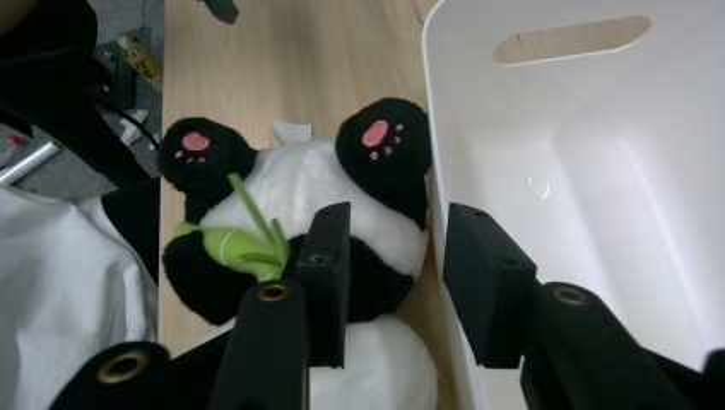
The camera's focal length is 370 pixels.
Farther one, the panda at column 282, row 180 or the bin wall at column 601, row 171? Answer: The bin wall lies farther out.
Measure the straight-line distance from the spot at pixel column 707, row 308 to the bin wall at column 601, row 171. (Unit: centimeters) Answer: Somewhere around 10.5 cm.
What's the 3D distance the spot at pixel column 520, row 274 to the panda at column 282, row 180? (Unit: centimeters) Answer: About 15.0 cm.
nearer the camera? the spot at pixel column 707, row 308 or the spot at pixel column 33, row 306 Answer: That would be the spot at pixel column 707, row 308.
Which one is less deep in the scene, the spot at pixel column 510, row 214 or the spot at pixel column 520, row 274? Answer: The spot at pixel column 520, row 274 is in front.
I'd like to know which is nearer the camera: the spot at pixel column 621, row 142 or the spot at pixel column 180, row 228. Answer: It looks like the spot at pixel column 180, row 228 is nearer.
